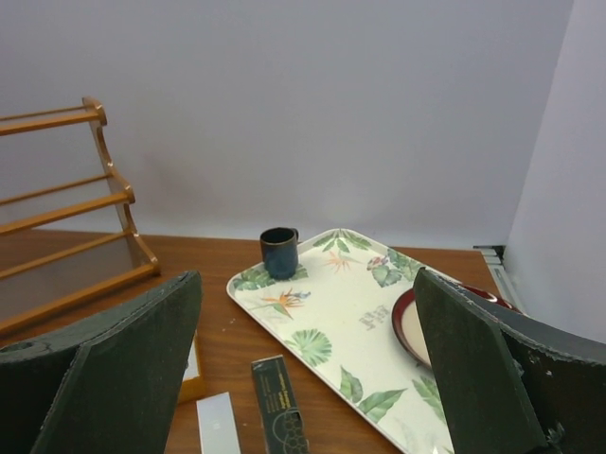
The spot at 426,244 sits 806 mm from the camera.
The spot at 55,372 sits 66 mm from the camera.
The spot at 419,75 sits 644 mm from the camera.
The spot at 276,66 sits 667 mm from the camera.
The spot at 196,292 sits 144 mm from the camera.
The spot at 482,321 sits 92 mm from the camera.
